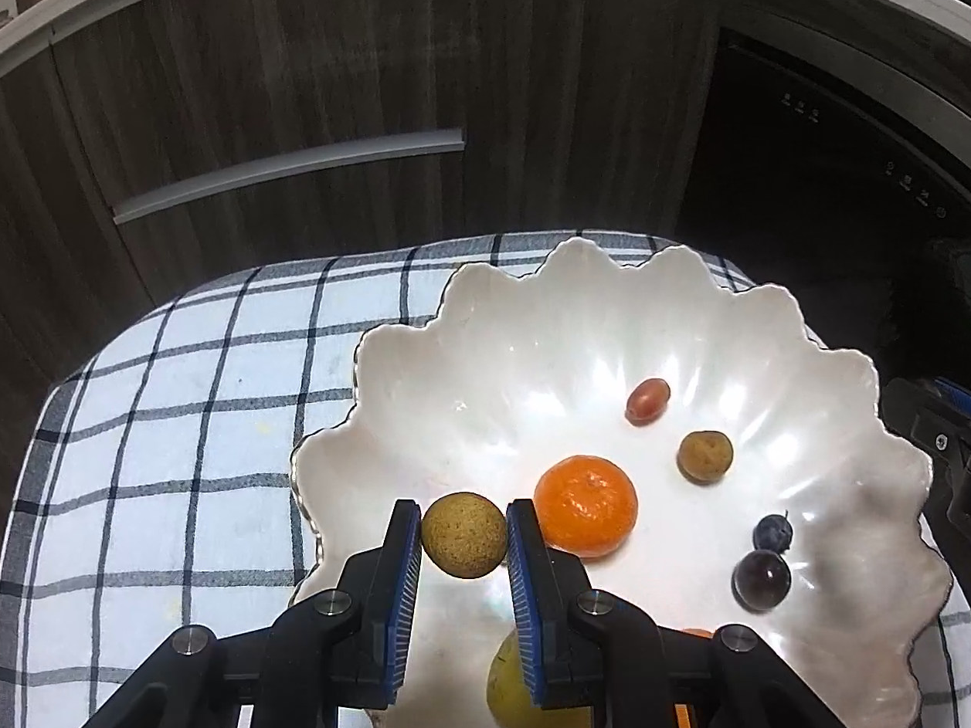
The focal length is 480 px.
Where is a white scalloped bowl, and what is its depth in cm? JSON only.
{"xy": [523, 347], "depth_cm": 24.4}
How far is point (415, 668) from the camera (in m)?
0.152
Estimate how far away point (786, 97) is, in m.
0.428
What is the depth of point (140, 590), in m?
0.188
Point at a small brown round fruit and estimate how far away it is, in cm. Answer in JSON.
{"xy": [463, 534], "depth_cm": 10.9}
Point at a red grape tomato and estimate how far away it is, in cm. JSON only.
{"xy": [648, 399], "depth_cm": 23.4}
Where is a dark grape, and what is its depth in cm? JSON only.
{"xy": [762, 579], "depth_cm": 16.4}
